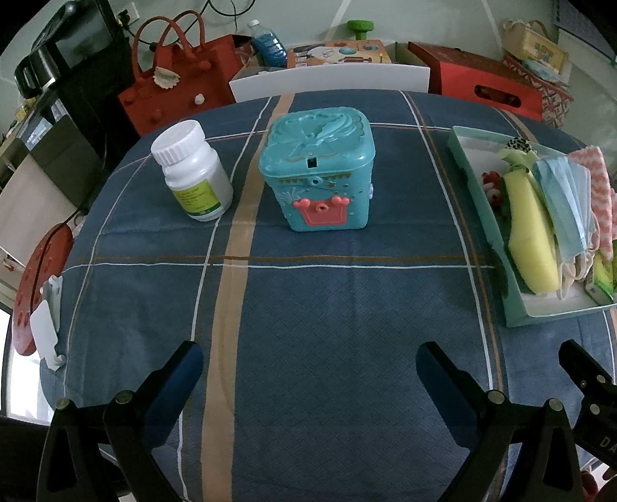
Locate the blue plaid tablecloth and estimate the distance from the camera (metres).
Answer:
[330,316], 0.182 metres

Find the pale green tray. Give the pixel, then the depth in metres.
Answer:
[479,203], 0.198 metres

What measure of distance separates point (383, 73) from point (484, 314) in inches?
18.07

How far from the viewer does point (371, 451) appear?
0.409 feet

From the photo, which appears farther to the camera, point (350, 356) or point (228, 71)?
point (228, 71)

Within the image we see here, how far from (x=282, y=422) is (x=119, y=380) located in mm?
169

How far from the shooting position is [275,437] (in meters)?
0.139

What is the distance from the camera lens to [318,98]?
37.7 cm

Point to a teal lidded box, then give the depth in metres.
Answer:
(319, 167), 0.157 metres

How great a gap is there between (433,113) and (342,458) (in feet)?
1.438

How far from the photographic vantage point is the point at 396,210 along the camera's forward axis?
0.225 metres

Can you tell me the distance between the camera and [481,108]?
13.17 inches

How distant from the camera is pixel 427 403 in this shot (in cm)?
13.6

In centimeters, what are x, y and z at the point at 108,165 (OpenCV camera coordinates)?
(-50.1, -22.9, 46.5)

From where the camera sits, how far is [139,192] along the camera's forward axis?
12.22 inches

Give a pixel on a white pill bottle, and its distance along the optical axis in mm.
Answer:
(192, 171), 207 mm

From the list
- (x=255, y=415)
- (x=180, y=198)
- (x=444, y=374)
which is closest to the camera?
(x=444, y=374)

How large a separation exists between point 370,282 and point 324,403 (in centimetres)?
9.7

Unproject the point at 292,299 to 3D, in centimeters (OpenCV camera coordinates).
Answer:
(-1.2, 3.8, 19.4)

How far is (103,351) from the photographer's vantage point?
0.187 metres
